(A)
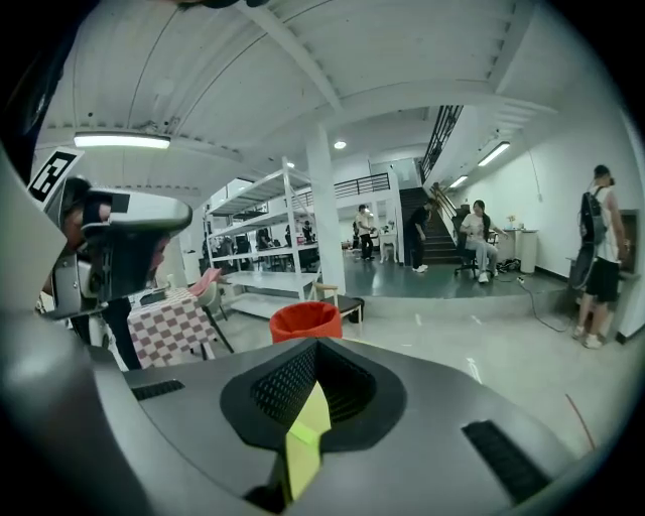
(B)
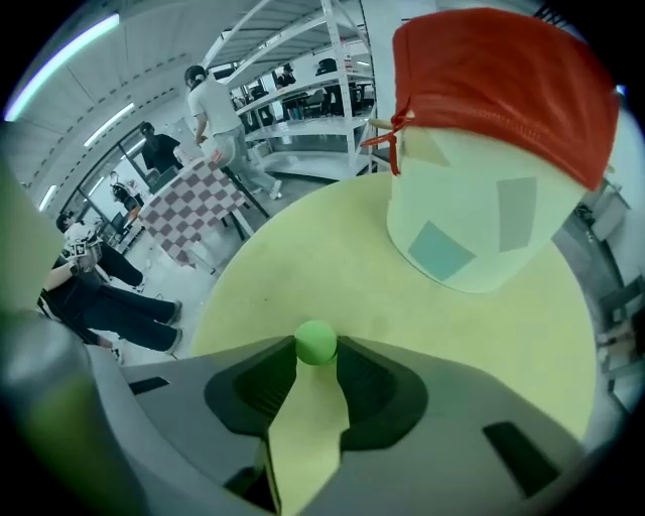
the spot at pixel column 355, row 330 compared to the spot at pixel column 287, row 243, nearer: spot at pixel column 355, row 330
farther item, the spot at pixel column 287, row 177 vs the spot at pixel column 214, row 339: spot at pixel column 287, row 177
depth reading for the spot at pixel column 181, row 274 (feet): 4.3
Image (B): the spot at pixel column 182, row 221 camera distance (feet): 2.5
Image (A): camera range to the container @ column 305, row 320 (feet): 1.4
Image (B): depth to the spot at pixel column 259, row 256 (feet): 0.6
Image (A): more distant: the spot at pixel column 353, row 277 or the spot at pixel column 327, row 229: spot at pixel column 353, row 277
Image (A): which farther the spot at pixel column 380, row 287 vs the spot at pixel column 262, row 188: spot at pixel column 380, row 287
